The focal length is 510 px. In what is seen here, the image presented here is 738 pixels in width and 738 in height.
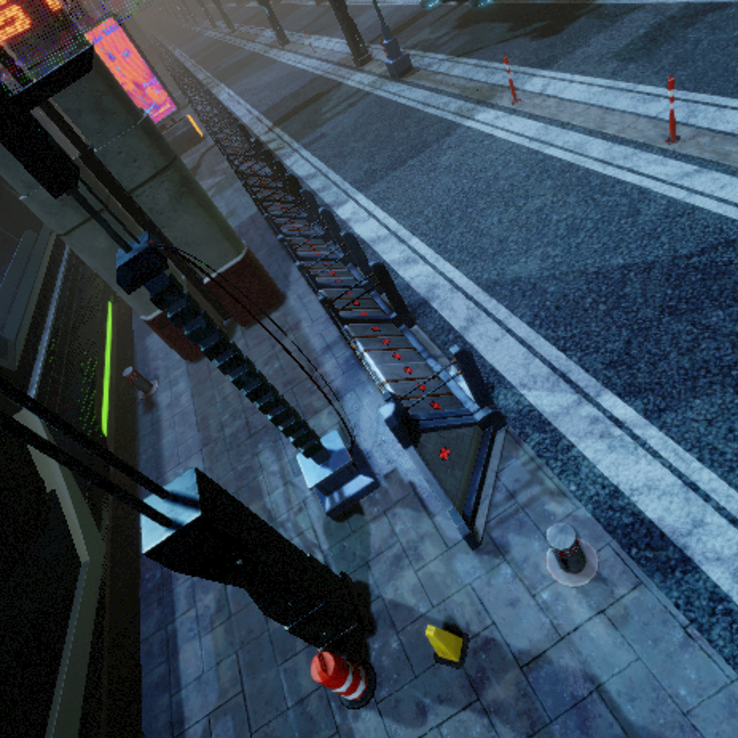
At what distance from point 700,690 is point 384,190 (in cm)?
999

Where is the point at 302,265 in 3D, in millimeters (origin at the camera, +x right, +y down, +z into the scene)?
(-999, -1546, 7757)

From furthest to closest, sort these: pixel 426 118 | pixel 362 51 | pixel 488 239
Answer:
pixel 362 51
pixel 426 118
pixel 488 239

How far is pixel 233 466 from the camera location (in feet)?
24.3

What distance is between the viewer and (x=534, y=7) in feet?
48.0

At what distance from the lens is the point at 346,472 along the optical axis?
19.1 ft

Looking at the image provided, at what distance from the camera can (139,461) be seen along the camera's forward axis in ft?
28.0

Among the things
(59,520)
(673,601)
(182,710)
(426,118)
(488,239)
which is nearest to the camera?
(673,601)

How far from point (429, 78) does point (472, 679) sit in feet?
48.8

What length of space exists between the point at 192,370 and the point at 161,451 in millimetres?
1841

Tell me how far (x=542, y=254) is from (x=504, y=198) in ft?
6.29

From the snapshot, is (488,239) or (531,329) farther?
(488,239)

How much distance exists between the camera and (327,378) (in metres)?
7.76

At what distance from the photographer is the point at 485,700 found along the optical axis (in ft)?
13.4

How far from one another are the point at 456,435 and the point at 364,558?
166 centimetres

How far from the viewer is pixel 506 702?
402 centimetres

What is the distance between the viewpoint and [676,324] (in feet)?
18.4

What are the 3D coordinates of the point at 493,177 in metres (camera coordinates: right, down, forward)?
(2.32, -3.54, 9.47)

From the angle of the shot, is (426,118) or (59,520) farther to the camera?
(426,118)

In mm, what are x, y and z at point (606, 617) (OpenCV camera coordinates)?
(1961, 2058, 4087)

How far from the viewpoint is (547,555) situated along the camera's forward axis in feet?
15.1

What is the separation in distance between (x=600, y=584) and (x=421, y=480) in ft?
7.00

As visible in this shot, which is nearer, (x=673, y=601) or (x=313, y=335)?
(x=673, y=601)
